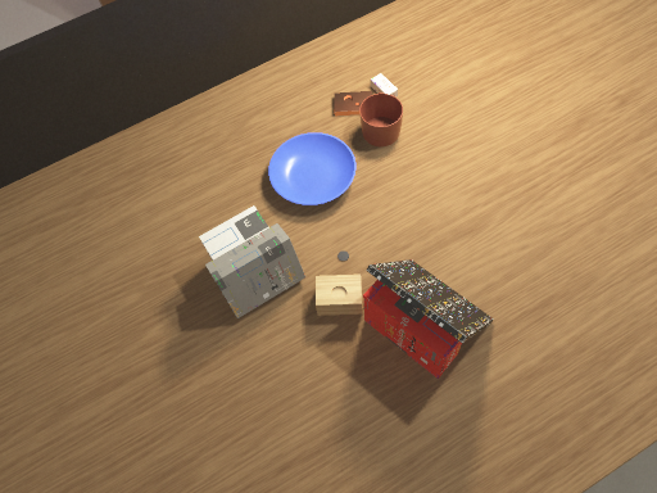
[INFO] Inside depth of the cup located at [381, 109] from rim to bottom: 5.7 centimetres
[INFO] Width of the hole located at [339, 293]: 2.4 centimetres
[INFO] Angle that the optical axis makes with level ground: 62°
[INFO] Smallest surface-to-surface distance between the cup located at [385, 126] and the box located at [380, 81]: 3.3 centimetres
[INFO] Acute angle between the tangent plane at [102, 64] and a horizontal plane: 90°
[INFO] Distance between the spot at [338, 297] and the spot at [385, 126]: 31.1 centimetres
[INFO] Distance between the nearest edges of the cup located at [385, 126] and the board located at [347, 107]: 0.9 centimetres
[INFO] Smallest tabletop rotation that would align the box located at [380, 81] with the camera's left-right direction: 54°
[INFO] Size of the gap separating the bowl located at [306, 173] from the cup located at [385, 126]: 4.1 centimetres
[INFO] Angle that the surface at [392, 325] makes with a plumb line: 1°
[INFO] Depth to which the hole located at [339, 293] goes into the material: 0.4 centimetres
